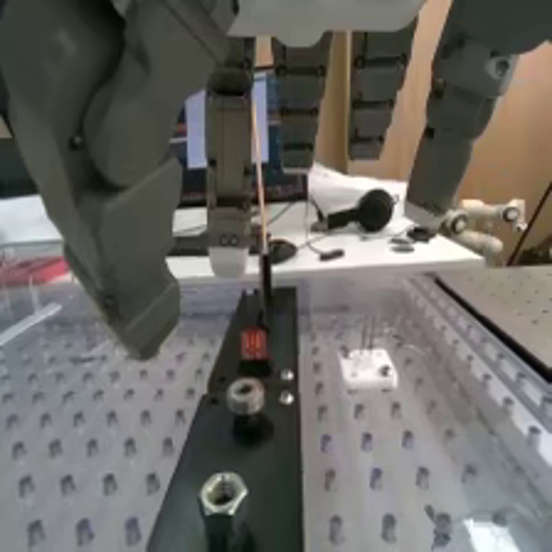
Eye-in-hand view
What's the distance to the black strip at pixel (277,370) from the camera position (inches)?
10.0 in

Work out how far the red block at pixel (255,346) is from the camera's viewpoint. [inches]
10.2 in

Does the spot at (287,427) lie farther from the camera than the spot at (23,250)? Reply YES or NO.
NO

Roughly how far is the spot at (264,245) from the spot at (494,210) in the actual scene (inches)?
98.5 in

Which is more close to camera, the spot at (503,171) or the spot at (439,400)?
the spot at (439,400)

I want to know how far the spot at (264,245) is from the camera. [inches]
15.4 in

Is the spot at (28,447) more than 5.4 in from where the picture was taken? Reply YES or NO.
YES

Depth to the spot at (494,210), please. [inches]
92.6 in

